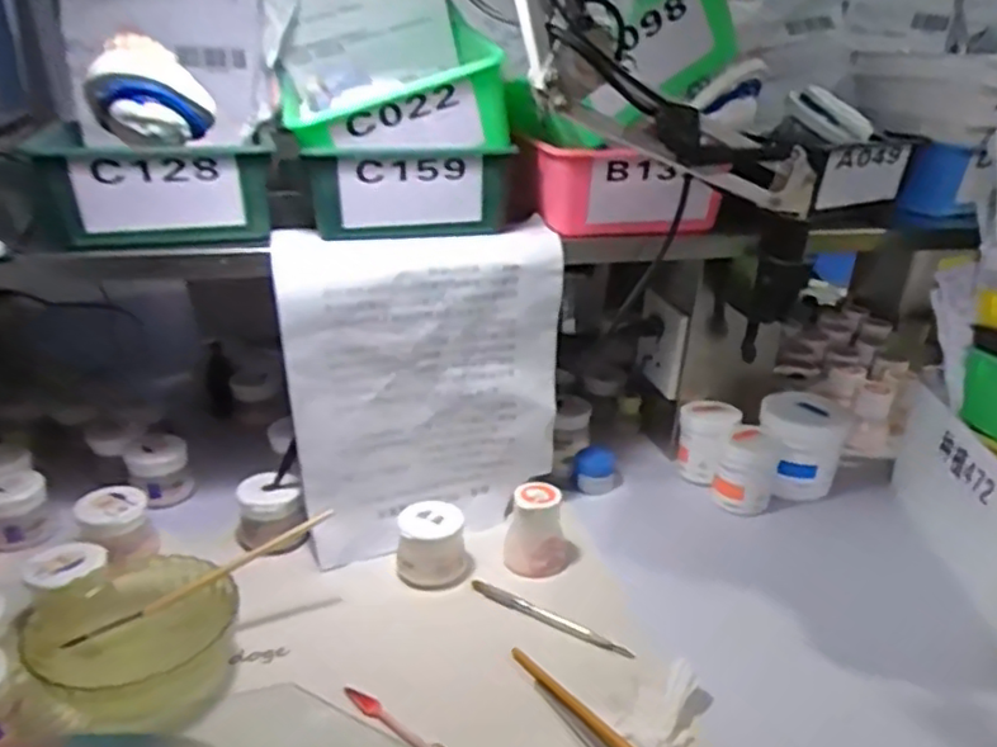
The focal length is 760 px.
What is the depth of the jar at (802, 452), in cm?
71.5
